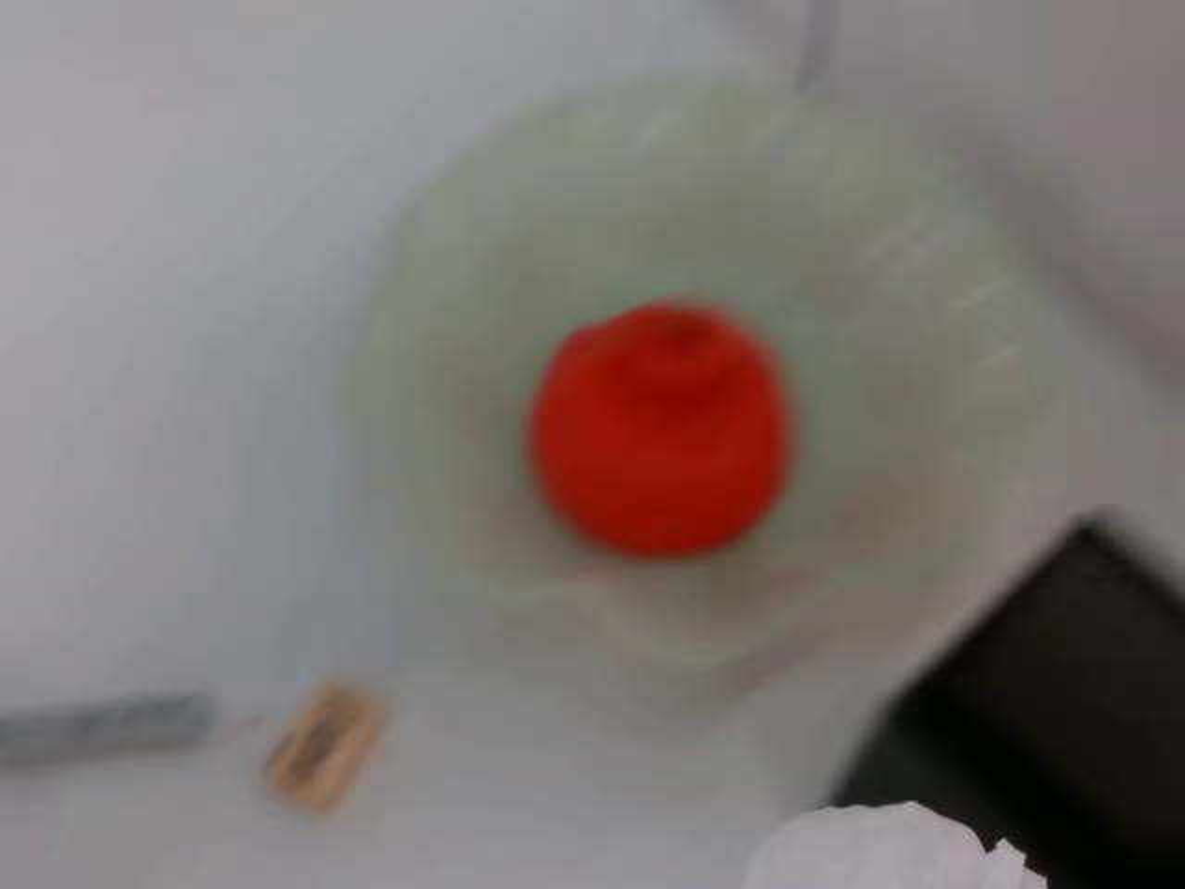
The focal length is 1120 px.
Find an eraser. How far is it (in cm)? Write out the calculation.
Pixel: (326, 747)
Endpoints: (293, 723), (360, 770)
Apparent span = √((360 - 293)² + (770 - 723)²) = 82 px
Real span ≈ 2.6 cm
Distance from the camera = focal length · real span / apparent span = 1120 · 2.6 / 82 = 35.5 cm
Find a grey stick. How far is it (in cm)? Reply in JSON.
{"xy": [102, 728], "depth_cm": 33.7}
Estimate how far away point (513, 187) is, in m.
0.391
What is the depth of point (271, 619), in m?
0.359
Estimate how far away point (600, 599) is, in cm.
36.3
